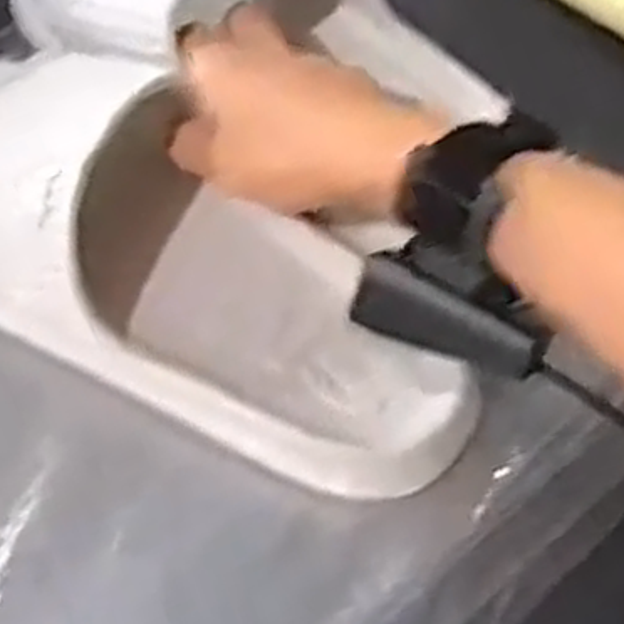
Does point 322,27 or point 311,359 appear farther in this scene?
point 322,27

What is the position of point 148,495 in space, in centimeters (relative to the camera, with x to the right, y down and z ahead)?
(-5.9, 6.7, 43.8)

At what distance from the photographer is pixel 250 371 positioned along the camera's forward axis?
443mm

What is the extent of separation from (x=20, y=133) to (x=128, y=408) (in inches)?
4.42

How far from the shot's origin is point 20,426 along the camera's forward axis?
0.45 meters

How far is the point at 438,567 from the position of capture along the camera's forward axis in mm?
417

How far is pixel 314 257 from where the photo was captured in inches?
18.32

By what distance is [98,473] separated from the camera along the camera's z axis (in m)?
0.44

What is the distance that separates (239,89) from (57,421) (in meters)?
0.14

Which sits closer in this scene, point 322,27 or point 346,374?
point 346,374

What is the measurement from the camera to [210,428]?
43.6 cm

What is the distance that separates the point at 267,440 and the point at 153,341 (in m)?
0.06

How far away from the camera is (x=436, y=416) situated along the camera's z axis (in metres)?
0.43

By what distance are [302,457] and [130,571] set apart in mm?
73

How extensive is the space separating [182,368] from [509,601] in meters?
0.14

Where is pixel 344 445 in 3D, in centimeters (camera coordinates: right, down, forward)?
(1.2, 4.7, 42.4)

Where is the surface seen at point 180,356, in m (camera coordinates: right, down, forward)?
(-0.048, 0.016, 0.441)

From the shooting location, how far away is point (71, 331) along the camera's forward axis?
441 millimetres

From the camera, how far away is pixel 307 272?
46.2 cm

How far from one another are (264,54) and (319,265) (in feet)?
0.27
